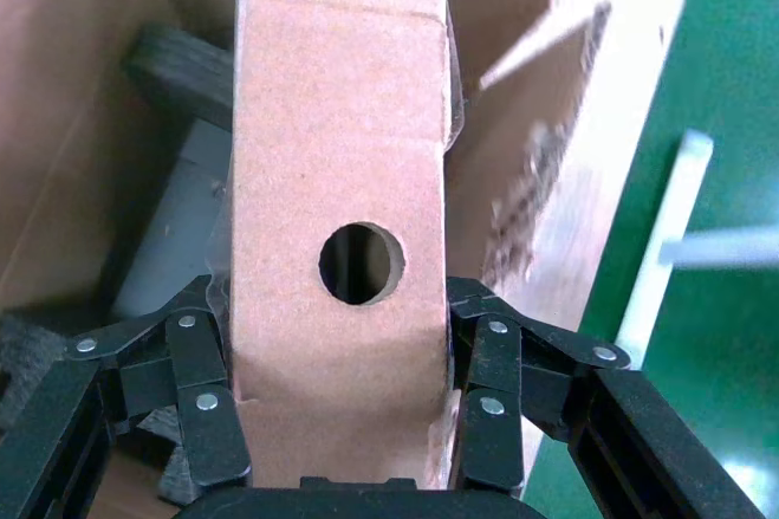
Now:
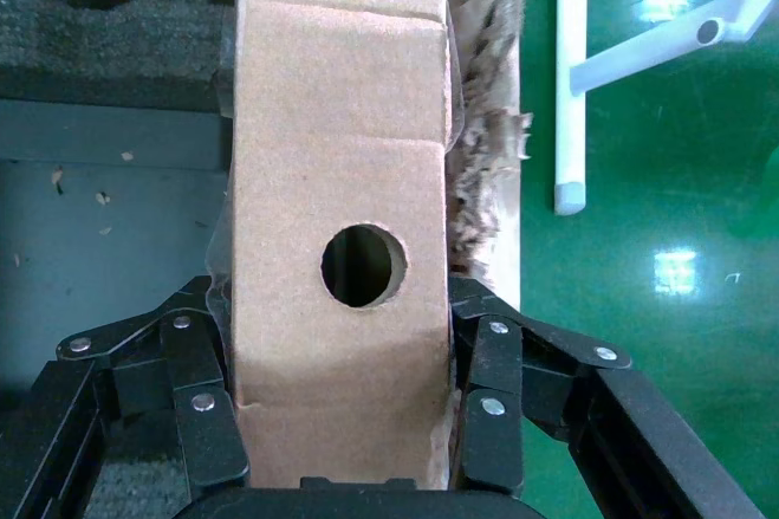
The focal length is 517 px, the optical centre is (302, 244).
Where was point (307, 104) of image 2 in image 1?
moved
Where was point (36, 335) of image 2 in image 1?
[155, 286]
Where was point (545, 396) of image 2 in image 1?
on the gripper
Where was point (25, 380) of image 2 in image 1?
[134, 314]
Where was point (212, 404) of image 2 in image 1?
on the gripper
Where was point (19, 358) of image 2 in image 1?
[137, 298]
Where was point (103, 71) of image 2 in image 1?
hidden
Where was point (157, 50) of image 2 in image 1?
hidden
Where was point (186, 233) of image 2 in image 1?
hidden
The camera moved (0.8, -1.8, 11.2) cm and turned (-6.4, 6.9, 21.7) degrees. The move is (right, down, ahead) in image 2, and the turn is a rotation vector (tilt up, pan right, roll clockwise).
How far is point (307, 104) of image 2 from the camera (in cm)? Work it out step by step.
Same point in image 1: it moved, so can't triangulate
Depth by eye ~ 12.1 cm
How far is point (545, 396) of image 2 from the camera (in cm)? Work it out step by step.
Same point in image 1: it moves with the camera, so can't triangulate
Depth by eye ~ 11.4 cm
